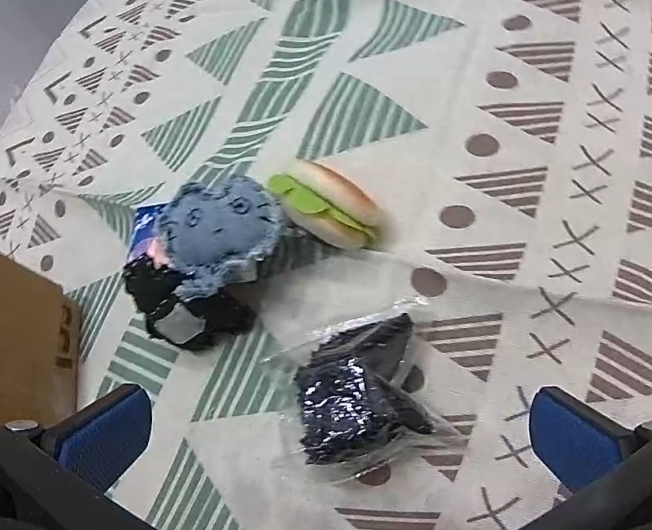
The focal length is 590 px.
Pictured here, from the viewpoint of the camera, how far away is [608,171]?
10.50 inches

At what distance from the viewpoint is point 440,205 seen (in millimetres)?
296

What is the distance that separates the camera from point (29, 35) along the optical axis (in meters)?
1.42

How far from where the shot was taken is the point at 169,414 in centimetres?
31.6

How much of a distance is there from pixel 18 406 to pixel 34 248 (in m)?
0.19

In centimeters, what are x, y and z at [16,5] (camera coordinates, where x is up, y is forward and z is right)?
(70.6, 135.9, -86.0)

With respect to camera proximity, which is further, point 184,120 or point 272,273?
point 184,120

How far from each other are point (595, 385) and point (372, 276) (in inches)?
4.70

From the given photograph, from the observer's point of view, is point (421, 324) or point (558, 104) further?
point (558, 104)

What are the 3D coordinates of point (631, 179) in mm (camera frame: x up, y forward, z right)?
(41, 260, 149)

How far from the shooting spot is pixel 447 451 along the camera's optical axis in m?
0.24

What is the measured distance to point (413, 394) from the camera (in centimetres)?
26.0

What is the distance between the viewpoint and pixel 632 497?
0.07 metres

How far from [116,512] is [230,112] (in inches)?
15.20

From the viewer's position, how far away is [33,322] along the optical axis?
34.6cm

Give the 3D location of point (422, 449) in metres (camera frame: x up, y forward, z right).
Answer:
(-0.081, 0.248, 0.042)

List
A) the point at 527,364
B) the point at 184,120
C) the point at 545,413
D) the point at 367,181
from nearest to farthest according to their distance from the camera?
the point at 545,413
the point at 527,364
the point at 367,181
the point at 184,120

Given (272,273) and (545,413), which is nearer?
(545,413)

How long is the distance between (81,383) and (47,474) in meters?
0.32

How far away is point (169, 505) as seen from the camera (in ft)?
0.94

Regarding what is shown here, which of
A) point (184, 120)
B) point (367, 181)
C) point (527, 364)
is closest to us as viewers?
point (527, 364)

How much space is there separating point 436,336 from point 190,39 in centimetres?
36.8

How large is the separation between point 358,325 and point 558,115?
15.4 centimetres
